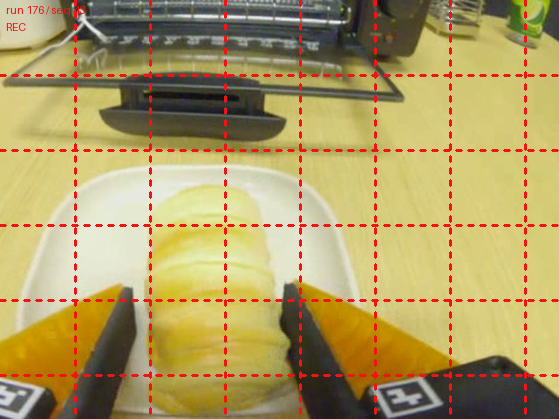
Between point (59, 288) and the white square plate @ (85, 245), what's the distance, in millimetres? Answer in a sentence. The actual distance between point (59, 288) and the white square plate @ (85, 245) is close to 28 mm.
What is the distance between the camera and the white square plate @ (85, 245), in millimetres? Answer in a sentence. The estimated depth of the white square plate @ (85, 245) from the camera is 165 mm.
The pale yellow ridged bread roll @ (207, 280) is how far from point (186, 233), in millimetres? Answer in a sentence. Going straight from point (186, 233) to the pale yellow ridged bread roll @ (207, 280) covers 26 mm.
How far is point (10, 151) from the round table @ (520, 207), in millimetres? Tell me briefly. Straight-line distance, point (10, 151) to the round table @ (520, 207): 333 mm.
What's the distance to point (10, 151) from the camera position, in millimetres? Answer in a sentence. Point (10, 151) is at a depth of 204 mm.
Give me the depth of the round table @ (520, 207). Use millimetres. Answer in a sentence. The round table @ (520, 207) is at a depth of 223 mm.
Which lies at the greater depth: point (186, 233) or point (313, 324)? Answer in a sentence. When point (186, 233) and point (313, 324) are compared by camera distance, the farther is point (186, 233).
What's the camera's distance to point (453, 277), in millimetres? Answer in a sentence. Point (453, 277) is at a depth of 180 mm.
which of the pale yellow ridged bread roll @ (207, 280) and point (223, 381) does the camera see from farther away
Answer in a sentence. Of the pair the pale yellow ridged bread roll @ (207, 280) and point (223, 381), the one farther out is the pale yellow ridged bread roll @ (207, 280).
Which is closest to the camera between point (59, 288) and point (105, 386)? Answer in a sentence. Looking at point (59, 288) and point (105, 386), the camera sits closer to point (105, 386).
